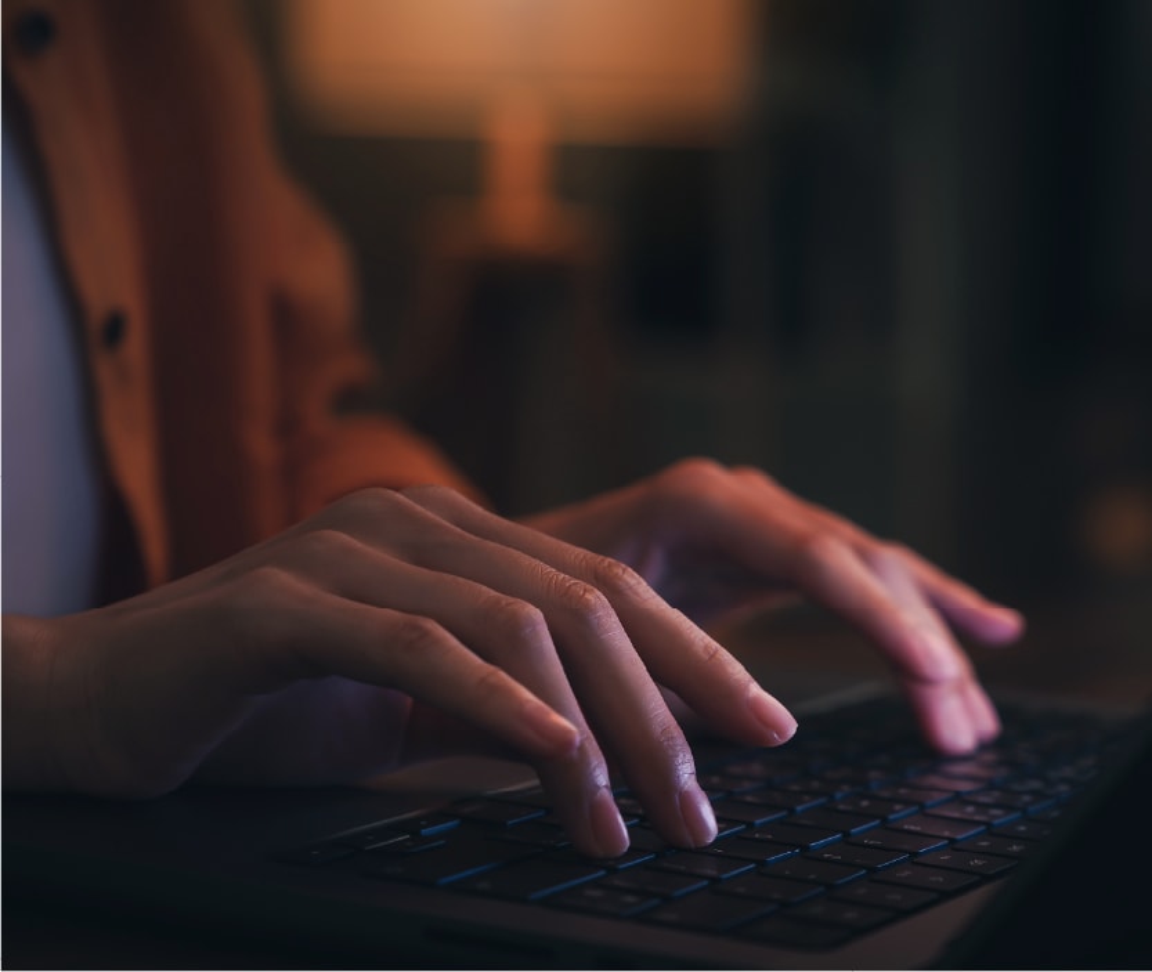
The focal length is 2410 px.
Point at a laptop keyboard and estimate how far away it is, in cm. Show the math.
Position in the image: (773, 838)
Opposite edges: (289, 859), (1098, 769)
Size in pixels = √((1098 − 289)² + (859 − 769)²) = 814 px
Physical size ≈ 19.0 cm
Depth = focal length × physical size ÷ size in pixels = 2410 × 19.0 ÷ 814 = 56.3 cm
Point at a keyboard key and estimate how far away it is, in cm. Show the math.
Position in the image: (440, 862)
Opposite edges: (361, 870), (530, 852)
Size in pixels = √((530 − 361)² + (870 − 852)²) = 170 px
Physical size ≈ 3.8 cm
Depth = focal length × physical size ÷ size in pixels = 2410 × 3.8 ÷ 170 = 53.9 cm
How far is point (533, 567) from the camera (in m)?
0.573
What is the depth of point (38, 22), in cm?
82.5
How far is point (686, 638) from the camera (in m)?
0.573
